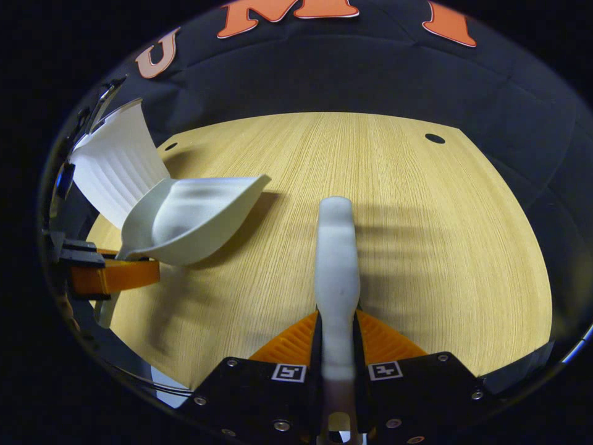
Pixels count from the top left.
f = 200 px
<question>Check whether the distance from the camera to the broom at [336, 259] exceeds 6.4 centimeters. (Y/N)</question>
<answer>Y.</answer>
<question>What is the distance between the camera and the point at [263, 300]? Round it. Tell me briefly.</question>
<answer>It's roughly 17 centimeters from the lens.</answer>
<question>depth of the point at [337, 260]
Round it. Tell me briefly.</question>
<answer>Close to 14 centimeters.</answer>
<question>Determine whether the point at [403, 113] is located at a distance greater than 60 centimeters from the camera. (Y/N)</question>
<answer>N.</answer>
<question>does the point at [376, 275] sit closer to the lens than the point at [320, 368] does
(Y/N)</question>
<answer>N.</answer>
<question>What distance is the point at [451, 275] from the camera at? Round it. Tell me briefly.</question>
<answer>15 centimeters.</answer>
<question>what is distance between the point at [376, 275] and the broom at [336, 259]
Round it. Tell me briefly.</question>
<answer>approx 6 centimeters</answer>
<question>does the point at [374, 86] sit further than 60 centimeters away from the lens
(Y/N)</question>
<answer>N.</answer>
